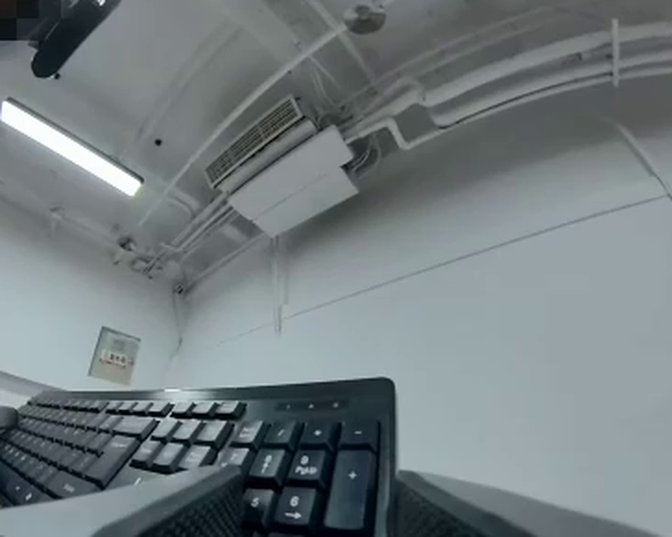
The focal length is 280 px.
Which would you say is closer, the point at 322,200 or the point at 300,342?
the point at 300,342

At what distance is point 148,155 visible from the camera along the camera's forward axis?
2187mm

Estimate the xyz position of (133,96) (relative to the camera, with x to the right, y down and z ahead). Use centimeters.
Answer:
(-149.8, -141.9, 178.2)

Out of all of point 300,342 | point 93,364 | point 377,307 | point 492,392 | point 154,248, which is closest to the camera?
point 492,392

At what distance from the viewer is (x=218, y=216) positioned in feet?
8.177

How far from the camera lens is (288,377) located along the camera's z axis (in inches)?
69.42

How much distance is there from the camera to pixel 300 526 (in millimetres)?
71

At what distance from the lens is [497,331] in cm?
121.4

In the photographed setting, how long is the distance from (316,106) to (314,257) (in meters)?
1.107

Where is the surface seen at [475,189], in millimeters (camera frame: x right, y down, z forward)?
(873, -523, 1718)

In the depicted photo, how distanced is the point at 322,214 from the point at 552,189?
1.711 meters

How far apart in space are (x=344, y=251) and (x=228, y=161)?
104.6cm

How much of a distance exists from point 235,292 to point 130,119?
1.815 m

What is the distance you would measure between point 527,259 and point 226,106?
2.263 meters

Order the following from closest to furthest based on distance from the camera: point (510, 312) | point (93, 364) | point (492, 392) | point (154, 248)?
point (492, 392)
point (510, 312)
point (93, 364)
point (154, 248)

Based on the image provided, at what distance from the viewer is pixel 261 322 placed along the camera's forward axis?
2215 mm

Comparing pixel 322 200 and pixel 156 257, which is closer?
pixel 322 200

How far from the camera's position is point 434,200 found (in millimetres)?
1859

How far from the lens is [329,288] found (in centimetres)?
198.2

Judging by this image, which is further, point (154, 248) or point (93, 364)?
point (154, 248)

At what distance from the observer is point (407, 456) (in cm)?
111.2

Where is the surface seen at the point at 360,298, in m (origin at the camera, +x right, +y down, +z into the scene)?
(0.159, 0.184, 1.769)

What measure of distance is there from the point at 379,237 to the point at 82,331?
9.596ft
